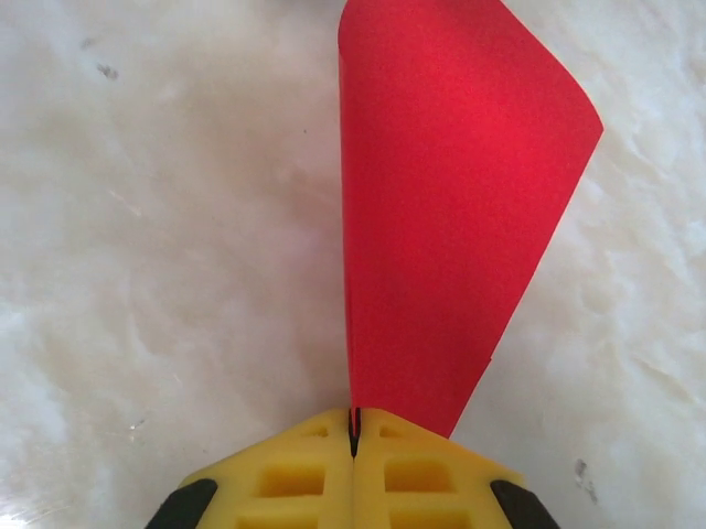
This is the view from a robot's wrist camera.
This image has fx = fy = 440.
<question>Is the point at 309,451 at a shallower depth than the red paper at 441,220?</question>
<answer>yes</answer>
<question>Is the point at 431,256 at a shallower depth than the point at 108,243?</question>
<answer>no</answer>
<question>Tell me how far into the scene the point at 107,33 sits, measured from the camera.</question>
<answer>12.1cm</answer>
